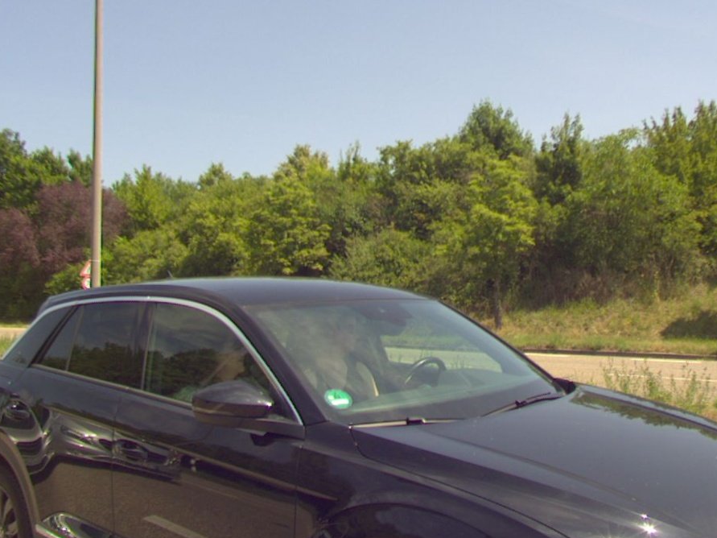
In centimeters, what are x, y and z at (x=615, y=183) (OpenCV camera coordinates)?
(924, -298, 2863)

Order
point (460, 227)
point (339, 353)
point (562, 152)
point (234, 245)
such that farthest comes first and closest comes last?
point (234, 245) → point (562, 152) → point (460, 227) → point (339, 353)

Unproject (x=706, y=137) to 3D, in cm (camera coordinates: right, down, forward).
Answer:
(1373, -504, 3136)

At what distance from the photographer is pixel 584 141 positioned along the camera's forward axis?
105 ft

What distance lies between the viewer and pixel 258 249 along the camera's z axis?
34130mm

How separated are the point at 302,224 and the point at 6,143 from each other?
33.1 m

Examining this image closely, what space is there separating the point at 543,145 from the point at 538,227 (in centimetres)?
320

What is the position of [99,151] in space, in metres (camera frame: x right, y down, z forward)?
(-5.42, -2.39, 17.00)

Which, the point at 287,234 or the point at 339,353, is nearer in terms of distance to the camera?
the point at 339,353

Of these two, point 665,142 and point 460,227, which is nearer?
point 460,227

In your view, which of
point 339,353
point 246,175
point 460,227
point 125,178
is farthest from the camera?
point 125,178

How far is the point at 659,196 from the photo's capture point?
30.7 meters

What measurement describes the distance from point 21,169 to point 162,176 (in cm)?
1052

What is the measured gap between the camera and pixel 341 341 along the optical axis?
3.97 metres

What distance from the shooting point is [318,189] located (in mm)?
36137

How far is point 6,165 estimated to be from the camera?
5708cm

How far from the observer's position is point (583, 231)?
28815 millimetres

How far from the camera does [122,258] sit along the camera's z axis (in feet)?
151

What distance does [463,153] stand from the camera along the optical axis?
3518 cm

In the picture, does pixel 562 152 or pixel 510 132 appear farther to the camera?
pixel 510 132

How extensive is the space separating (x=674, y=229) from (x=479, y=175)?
8.82 metres

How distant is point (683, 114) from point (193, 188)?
36.8 metres

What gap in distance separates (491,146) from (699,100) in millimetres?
10217
